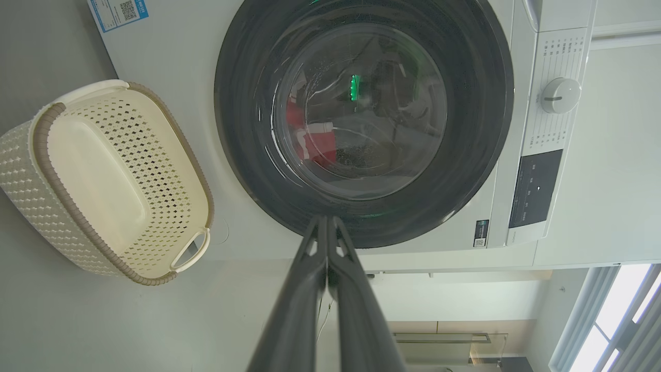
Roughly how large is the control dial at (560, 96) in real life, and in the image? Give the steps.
Physical span: about 5.4 cm
Opposite edges: (559, 113), (563, 78)
Span in pixels = sqrt((563 - 559)^2 + (113 - 78)^2) = 35 px
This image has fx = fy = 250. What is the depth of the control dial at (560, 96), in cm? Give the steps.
Depth = focal length * physical span / span in pixels = 250 * 5.4 / 35 = 38.6 cm
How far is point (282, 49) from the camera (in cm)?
39.2
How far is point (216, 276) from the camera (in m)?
0.736
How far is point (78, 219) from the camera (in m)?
0.259
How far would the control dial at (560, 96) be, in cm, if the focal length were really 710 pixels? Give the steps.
Depth = focal length * physical span / span in pixels = 710 * 5.4 / 35 = 109.5 cm
